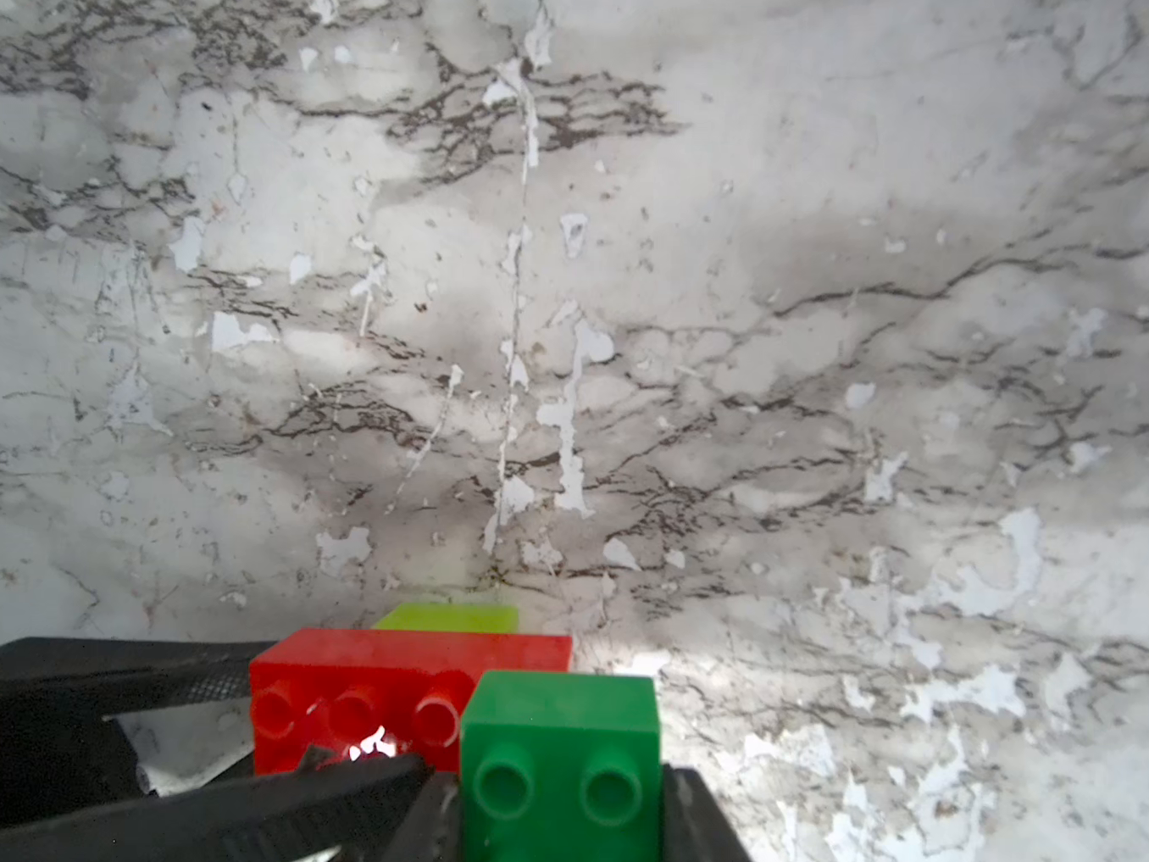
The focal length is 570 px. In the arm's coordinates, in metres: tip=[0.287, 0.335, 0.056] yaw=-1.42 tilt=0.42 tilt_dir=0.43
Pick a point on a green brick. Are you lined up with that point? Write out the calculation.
Green brick: pixel (558, 736)
Spot straight below the gripper: (552, 809)
Error right in the image: about 0.002 m
Error up in the image: about 0.017 m
Image right, in the arm's axes = (cos(yaw), sin(yaw)) = (cos(-1.42), sin(-1.42)) = (0.150, -0.989)
Image up, in the arm's axes = (-sin(yaw), cos(yaw)) = (0.989, 0.150)
Move = error right * image right + error up * image up = 0.002 * (0.150, -0.989) + 0.017 * (0.989, 0.150) = (0.017, 0.001) m
New position = tip + move = (0.287, 0.335) + (0.017, 0.001) = (0.304, 0.336) m
Length of the move = sqrt(0.017^2 + 0.001^2) = 0.017 m
Lined up (within 0.02 m)? 0.017 < 0.02, so yes
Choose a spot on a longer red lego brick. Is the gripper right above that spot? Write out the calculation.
Longer red lego brick: pixel (338, 683)
Spot straight below the gripper: (552, 809)
Error right in the image: about -0.043 m
Error up in the image: about 0.014 m
Image right, in the arm's axes = (cos(yaw), sin(yaw)) = (cos(-1.42), sin(-1.42)) = (0.150, -0.989)
Image up, in the arm's axes = (-sin(yaw), cos(yaw)) = (0.989, 0.150)
Move = error right * image right + error up * image up = -0.043 * (0.150, -0.989) + 0.014 * (0.989, 0.150) = (0.007, 0.045) m
New position = tip + move = (0.287, 0.335) + (0.007, 0.045) = (0.294, 0.380) m
Length of the move = sqrt(0.007^2 + 0.045^2) = 0.046 m
Lined up (within 0.02 m)? 0.046 >= 0.02, so no
